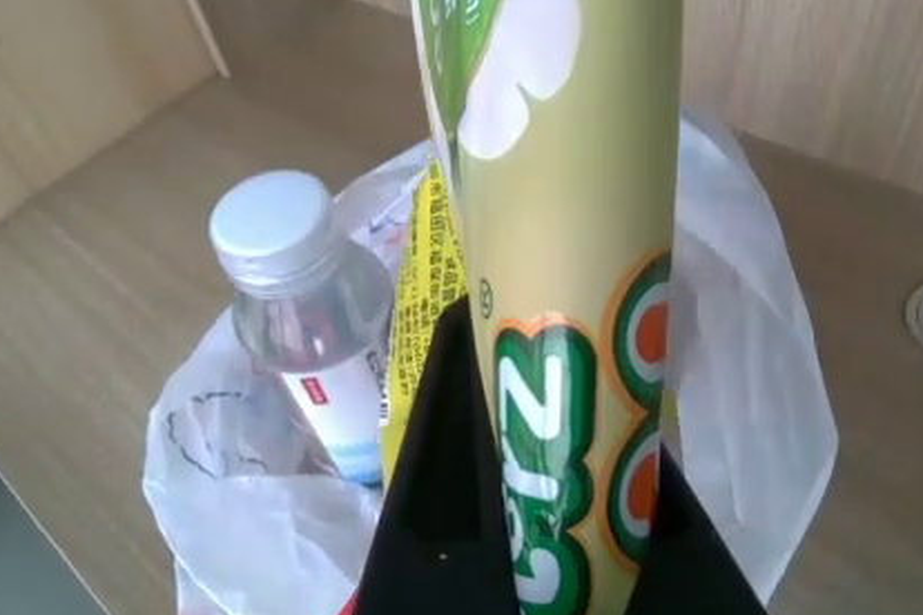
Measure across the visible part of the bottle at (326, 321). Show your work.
Actual size ≈ 5.0 cm
Endpoints: (265, 367), (387, 277)
Size in the image = √((387 - 265)² + (367 - 277)²) = 152 px
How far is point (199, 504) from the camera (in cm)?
28.9
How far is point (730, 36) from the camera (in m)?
0.428
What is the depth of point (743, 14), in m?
0.411
